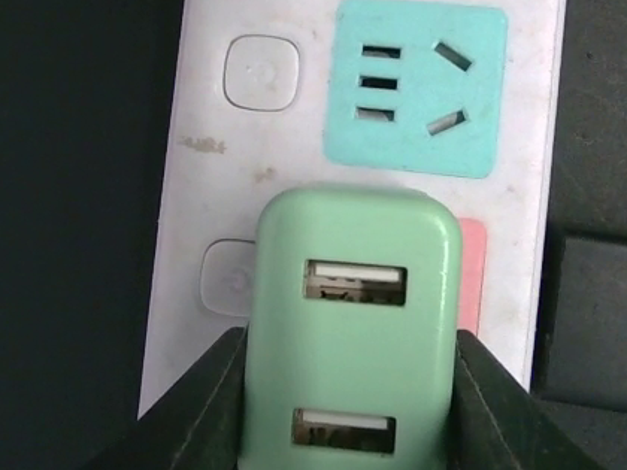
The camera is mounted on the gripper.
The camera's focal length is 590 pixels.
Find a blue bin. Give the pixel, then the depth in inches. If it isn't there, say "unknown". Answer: unknown
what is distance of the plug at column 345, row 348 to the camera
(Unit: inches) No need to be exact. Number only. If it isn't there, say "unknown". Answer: 3
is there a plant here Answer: no
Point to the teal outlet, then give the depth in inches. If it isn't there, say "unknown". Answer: column 414, row 87, 4 in
